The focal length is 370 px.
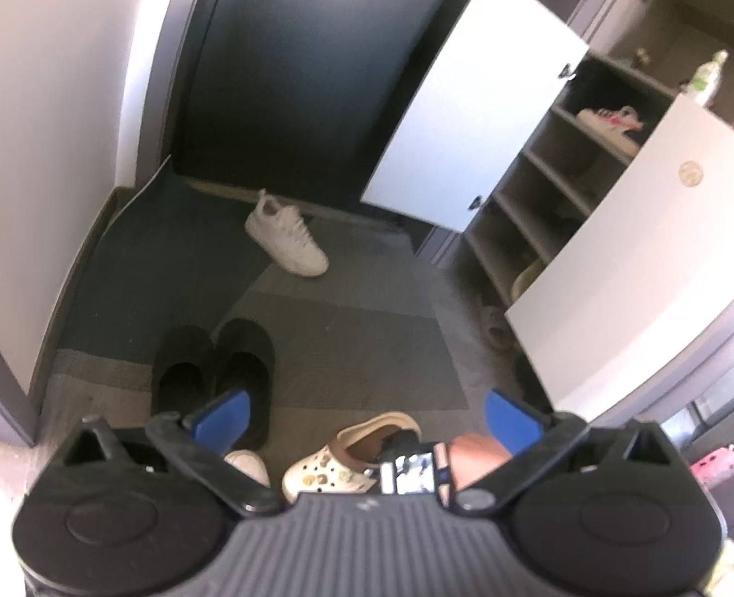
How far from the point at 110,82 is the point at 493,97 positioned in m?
0.954

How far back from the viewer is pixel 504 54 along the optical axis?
76.1 centimetres

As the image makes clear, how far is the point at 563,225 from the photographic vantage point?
1.119 metres

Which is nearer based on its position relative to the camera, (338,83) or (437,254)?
(338,83)

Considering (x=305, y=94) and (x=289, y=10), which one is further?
(x=305, y=94)

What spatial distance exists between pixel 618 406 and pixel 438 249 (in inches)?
32.29

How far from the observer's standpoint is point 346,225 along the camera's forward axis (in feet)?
4.078

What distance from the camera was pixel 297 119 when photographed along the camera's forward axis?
3.326 ft

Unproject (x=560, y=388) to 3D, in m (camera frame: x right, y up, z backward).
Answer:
(0.463, -0.214, -0.774)

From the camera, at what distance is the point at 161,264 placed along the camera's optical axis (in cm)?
79.0

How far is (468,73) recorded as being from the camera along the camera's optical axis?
0.802 m

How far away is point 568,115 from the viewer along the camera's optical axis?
0.831 m

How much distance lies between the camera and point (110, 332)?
614 millimetres

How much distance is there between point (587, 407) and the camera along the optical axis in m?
0.698

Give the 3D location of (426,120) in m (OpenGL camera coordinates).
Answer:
(0.157, 0.477, -0.896)

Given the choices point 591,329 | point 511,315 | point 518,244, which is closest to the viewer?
point 591,329

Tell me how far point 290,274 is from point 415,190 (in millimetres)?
443

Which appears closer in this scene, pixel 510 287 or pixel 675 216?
pixel 675 216

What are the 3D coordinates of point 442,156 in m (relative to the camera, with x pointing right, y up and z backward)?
(0.215, 0.408, -0.984)

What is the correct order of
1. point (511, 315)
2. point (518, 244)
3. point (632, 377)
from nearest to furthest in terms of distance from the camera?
1. point (632, 377)
2. point (511, 315)
3. point (518, 244)

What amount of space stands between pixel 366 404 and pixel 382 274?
472 mm

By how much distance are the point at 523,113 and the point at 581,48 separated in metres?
0.297

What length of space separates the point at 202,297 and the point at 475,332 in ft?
2.703
